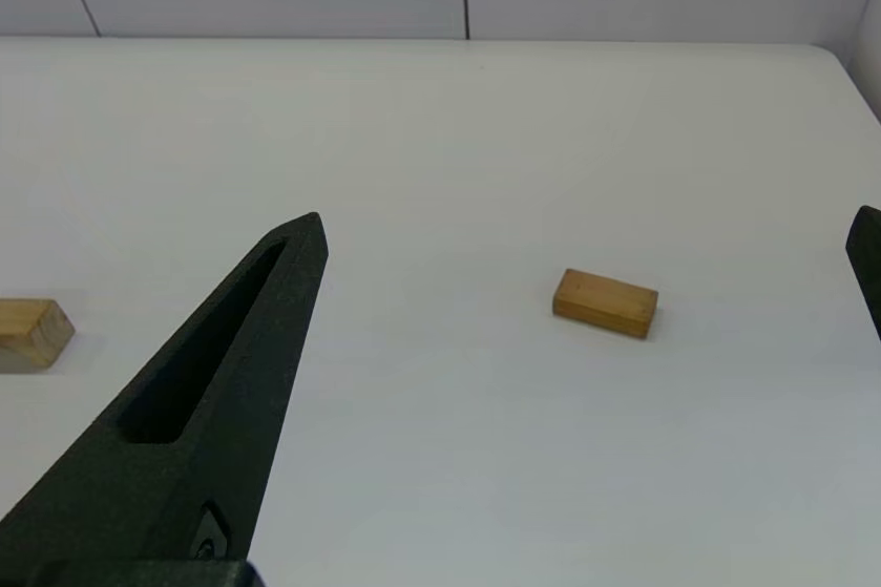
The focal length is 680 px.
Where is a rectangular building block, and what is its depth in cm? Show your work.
Position in the image: (602, 301)
Endpoints: (558, 289), (653, 316)
Span in the image = √((653 − 558)² + (316 − 289)²) = 99 px
Physical span ≈ 5.4 cm
Distance from the camera = focal length × physical span ÷ span in the image = 680 × 5.4 ÷ 99 = 37.1 cm
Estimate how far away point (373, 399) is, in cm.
34.6
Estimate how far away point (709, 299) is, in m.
0.397
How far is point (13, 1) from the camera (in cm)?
65.6
